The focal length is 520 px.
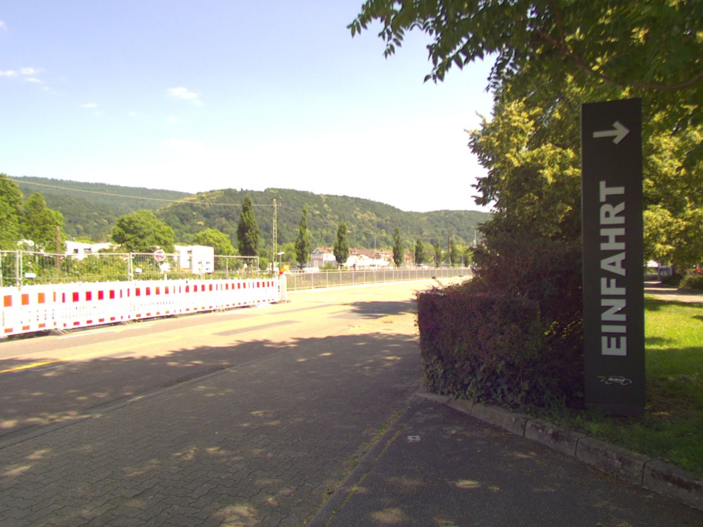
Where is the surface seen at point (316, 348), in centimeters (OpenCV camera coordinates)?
(-68, 159, 993)

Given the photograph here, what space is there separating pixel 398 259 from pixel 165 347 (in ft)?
163

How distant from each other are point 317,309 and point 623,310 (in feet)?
50.7

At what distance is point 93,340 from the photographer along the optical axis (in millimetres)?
11338

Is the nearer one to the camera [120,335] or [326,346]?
[326,346]

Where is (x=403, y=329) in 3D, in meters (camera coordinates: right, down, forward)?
(1.27, 1.57, 12.84)

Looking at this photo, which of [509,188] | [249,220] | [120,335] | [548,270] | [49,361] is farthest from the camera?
[249,220]

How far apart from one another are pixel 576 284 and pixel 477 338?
1570 mm

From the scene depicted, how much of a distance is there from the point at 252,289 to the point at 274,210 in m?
40.1

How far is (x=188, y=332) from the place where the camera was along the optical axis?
12683 mm

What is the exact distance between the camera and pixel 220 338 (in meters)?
11.7

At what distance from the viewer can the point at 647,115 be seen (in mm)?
4725

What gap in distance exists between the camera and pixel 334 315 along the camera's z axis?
679 inches

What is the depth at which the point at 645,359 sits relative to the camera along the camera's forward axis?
4734mm

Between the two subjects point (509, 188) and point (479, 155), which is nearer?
point (509, 188)

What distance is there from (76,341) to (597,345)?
10.8m

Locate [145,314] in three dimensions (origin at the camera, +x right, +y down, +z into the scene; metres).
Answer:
(-6.08, 1.47, 15.11)

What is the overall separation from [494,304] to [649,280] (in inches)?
53.6

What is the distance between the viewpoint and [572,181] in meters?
14.4

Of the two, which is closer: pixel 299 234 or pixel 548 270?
pixel 548 270

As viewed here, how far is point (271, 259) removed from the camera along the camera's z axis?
5924cm

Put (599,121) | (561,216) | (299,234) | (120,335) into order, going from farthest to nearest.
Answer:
(299,234) > (561,216) > (120,335) > (599,121)

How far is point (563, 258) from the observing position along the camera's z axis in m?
5.60
